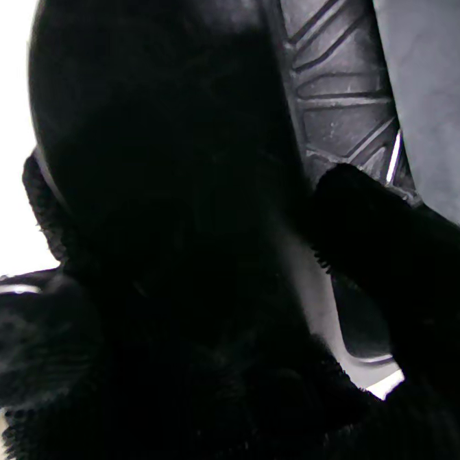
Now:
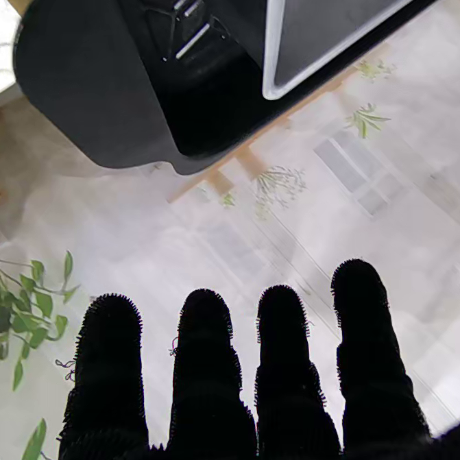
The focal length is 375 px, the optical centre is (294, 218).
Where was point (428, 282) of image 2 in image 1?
out of view
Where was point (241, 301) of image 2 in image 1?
out of view
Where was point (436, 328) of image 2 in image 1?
out of view
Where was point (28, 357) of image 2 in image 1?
out of view
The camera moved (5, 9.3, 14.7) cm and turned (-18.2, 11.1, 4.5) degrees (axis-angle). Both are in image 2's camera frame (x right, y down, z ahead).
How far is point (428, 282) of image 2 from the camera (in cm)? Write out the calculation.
In image 1: out of view, so can't triangulate
Depth by eye: about 56.0 cm
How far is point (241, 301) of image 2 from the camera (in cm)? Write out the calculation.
In image 1: out of view, so can't triangulate
Depth by eye: about 52.5 cm
